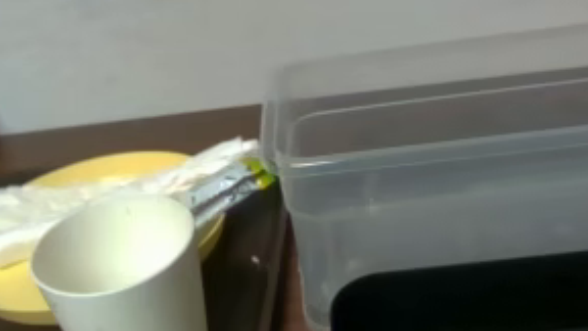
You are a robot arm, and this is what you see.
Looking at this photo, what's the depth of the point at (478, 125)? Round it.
17 inches
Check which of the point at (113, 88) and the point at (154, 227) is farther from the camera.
the point at (113, 88)
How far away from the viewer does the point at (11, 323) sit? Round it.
15 inches
